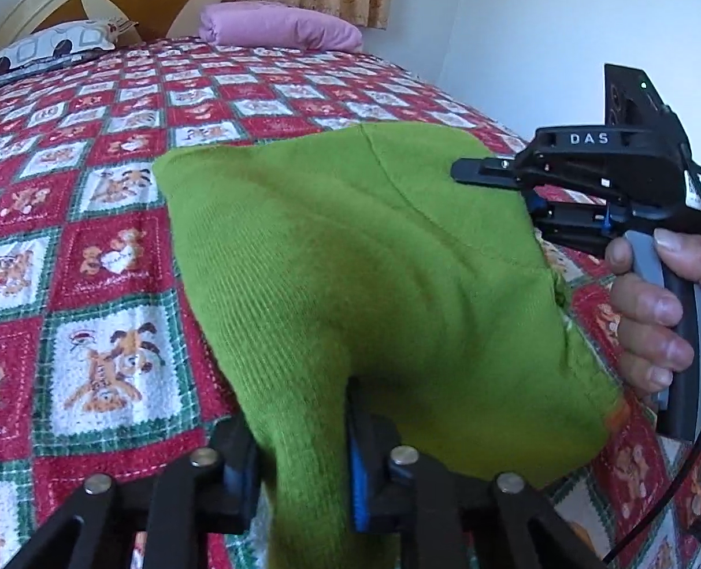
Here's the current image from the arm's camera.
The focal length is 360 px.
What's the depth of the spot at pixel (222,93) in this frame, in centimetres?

It's roughly 49.0 centimetres from the lens.

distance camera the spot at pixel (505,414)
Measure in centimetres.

Depth: 15.3 centimetres.

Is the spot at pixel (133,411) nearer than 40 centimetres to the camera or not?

Yep

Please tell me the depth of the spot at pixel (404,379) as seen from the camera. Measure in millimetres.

Looks like 144 millimetres.

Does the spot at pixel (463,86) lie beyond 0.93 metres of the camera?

Yep

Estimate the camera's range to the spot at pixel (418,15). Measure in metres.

The camera is 1.544 metres from the spot at pixel (418,15).

